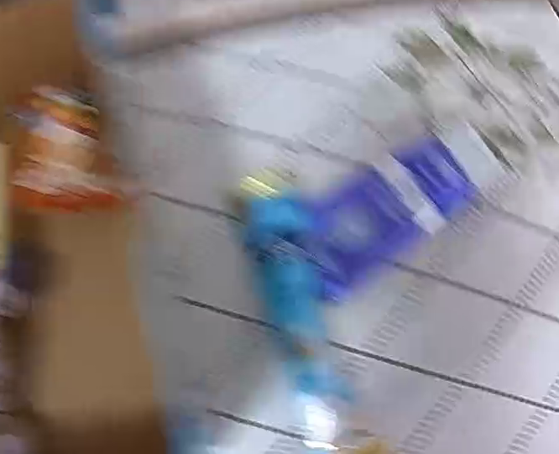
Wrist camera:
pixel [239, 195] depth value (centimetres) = 31.2
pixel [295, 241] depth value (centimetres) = 29.2
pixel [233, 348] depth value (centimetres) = 28.4
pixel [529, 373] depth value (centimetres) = 28.5
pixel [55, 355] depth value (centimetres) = 27.1
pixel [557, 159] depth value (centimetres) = 33.0
